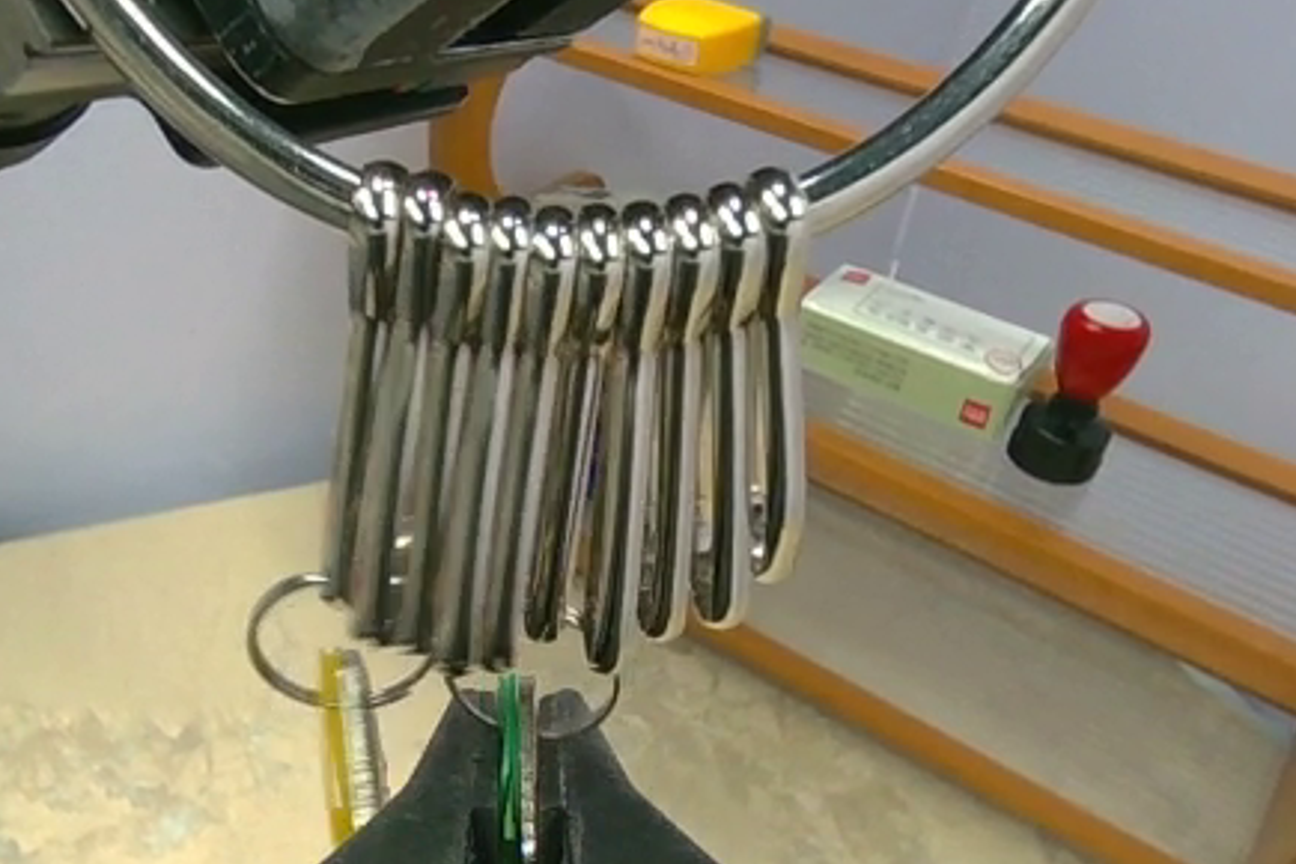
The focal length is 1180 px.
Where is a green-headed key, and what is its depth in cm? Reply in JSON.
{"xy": [510, 791], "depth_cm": 10.9}
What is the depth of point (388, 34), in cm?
8.8
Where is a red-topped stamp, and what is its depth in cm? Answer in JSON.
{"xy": [1082, 373], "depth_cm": 49.9}
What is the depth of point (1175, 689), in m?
0.647
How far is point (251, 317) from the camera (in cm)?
69.5
